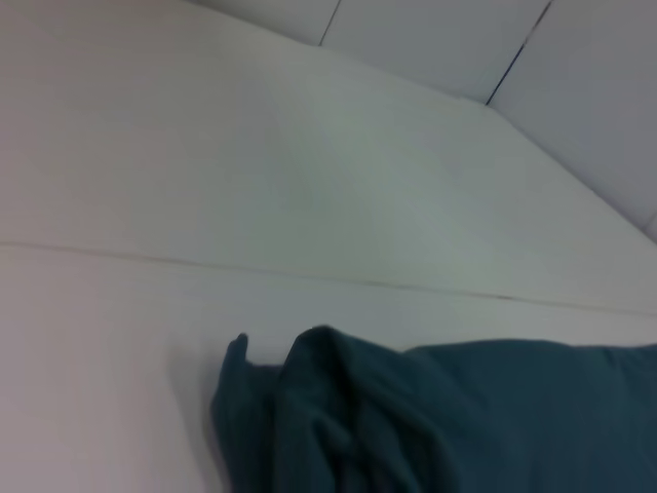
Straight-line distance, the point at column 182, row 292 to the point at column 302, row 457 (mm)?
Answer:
around 127 mm
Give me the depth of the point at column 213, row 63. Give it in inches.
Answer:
around 26.8 in
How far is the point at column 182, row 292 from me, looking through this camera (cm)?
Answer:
around 34.2 cm
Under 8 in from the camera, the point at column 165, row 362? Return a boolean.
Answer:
false
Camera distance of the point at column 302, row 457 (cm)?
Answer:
around 25.4 cm
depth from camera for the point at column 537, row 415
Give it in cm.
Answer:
around 39.4 cm
